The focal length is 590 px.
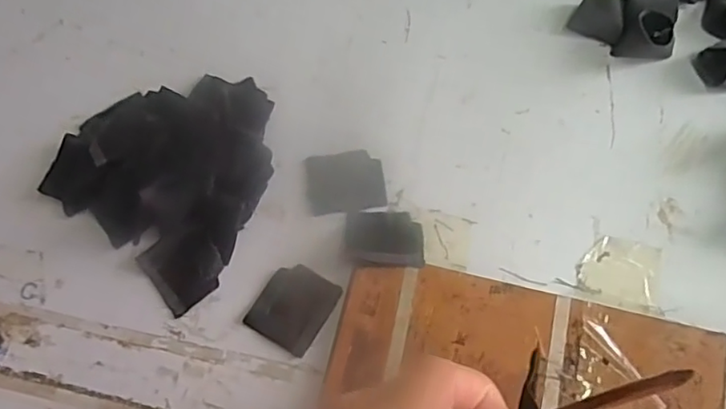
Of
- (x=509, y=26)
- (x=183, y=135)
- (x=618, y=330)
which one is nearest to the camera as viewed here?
(x=618, y=330)

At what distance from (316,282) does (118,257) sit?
0.146 meters

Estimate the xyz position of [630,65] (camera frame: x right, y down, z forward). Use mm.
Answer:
(214, -111, 471)

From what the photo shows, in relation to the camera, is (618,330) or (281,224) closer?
(618,330)

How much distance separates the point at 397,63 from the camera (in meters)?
0.481

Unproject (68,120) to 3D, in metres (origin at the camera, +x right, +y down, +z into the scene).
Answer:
(-0.234, -0.067, 0.469)

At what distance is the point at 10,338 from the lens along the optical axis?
412 millimetres

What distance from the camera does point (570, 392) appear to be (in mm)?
369

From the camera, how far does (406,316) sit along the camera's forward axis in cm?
39.1

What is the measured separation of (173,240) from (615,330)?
0.997 ft

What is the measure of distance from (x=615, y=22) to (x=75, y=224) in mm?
444

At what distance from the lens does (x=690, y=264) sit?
41.0 centimetres

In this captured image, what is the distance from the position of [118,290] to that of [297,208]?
0.454 feet

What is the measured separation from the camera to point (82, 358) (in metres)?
0.404

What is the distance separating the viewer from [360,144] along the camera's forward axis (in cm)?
45.1

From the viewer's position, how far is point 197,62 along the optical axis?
49.1cm

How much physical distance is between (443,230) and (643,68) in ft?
0.697

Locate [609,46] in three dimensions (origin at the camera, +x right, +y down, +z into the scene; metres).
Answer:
(0.199, -0.128, 0.477)

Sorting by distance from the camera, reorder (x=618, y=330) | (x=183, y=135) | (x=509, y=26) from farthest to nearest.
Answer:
(x=509, y=26), (x=183, y=135), (x=618, y=330)

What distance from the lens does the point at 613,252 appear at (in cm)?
41.7

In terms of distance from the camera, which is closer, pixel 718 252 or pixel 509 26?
pixel 718 252

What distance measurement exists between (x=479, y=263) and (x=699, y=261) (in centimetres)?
15.2

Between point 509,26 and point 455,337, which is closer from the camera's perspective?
point 455,337
